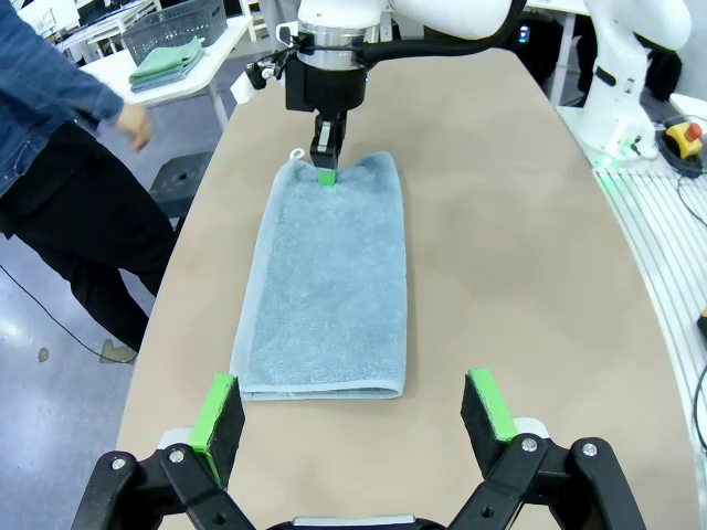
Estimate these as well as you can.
<question>How far from the camera would you say the green towel at (165,61) is, in inches?</question>
<answer>34.0 inches.</answer>
<question>depth check: the spot at pixel (54,188) vs the white side table at (210,66), which is farther</question>
<answer>The white side table at (210,66).</answer>
<question>What depth does the camera see the spot at pixel (581,119) at, in inches?</question>
<answer>29.6 inches.</answer>
